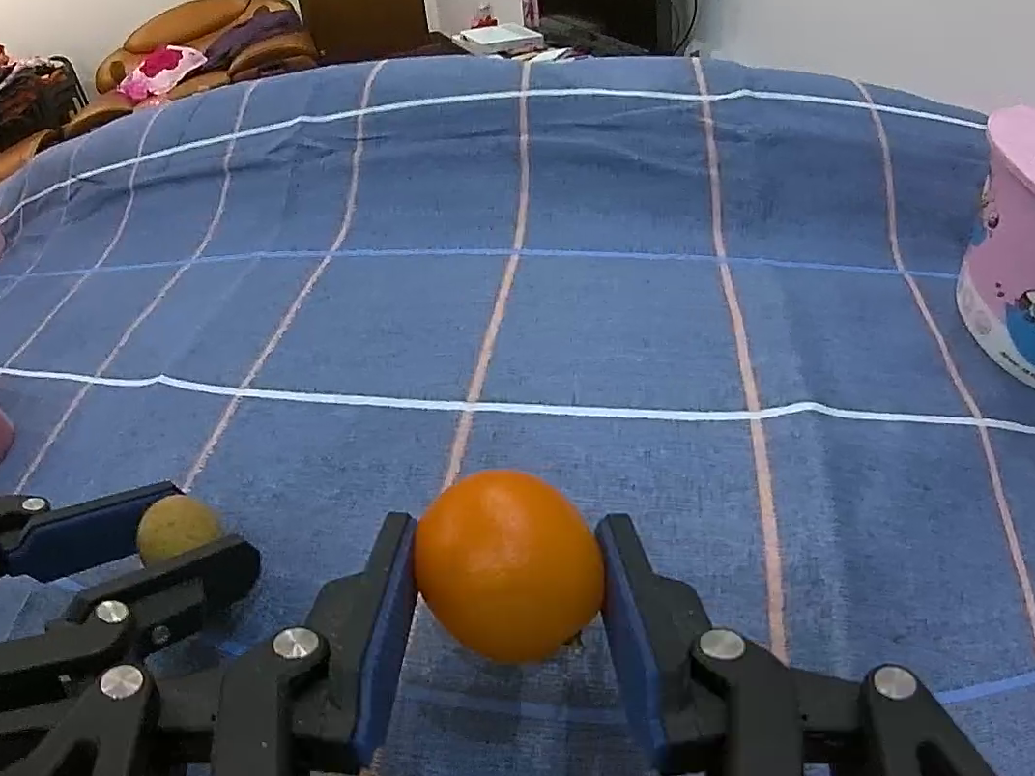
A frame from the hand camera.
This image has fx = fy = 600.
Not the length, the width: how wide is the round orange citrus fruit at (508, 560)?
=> 3.3 centimeters.
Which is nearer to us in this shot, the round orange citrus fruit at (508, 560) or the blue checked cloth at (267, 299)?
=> The round orange citrus fruit.
